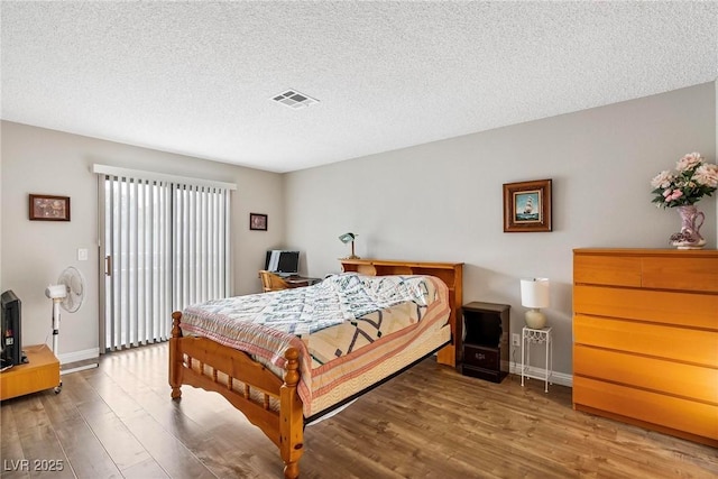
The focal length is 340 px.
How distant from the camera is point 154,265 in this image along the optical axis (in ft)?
14.3

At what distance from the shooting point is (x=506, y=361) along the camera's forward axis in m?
3.53

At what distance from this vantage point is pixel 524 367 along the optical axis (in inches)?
133

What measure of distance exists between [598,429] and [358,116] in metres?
3.19

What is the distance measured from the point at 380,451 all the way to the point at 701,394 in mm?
2167

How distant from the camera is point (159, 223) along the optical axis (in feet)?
14.5

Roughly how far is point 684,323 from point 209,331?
343 centimetres

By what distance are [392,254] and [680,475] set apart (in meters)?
3.12

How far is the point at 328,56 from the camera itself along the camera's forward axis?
7.17ft

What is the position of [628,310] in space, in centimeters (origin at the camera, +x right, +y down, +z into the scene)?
(201, 53, 252)

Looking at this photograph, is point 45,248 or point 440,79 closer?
point 440,79

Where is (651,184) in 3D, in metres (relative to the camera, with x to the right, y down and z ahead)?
(2.39, -0.45, 2.77)

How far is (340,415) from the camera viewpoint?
2639 millimetres

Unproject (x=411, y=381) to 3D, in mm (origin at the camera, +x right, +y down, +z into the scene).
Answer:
(505, 1379, 3275)

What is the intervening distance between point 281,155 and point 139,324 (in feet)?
9.28

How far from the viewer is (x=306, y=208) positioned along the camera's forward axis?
558 centimetres

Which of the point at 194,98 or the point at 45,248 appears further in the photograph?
the point at 45,248

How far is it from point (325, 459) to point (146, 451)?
1.16 metres

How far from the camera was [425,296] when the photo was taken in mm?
3332

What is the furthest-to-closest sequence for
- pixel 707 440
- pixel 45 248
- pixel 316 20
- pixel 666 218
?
1. pixel 45 248
2. pixel 666 218
3. pixel 707 440
4. pixel 316 20

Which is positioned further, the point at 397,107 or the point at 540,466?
the point at 397,107

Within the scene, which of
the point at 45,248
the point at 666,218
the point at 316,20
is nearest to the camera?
the point at 316,20

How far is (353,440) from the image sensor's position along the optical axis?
231 centimetres
